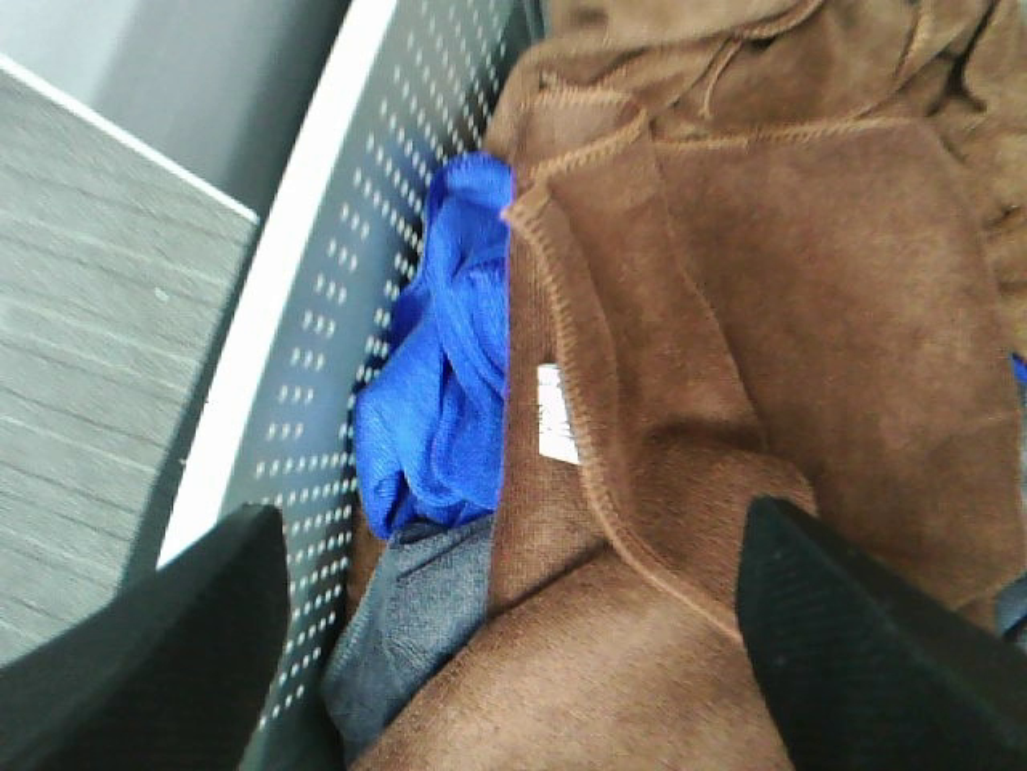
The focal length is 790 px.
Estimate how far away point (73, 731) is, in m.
0.064
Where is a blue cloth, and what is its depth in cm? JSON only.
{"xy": [450, 368], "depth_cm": 27.5}
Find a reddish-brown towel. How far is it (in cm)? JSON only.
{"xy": [771, 322], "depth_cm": 25.8}
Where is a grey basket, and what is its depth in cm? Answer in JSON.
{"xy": [345, 322], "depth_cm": 23.8}
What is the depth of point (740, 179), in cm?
27.0
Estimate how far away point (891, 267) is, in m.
0.253
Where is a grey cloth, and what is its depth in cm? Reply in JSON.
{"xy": [411, 603], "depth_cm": 25.6}
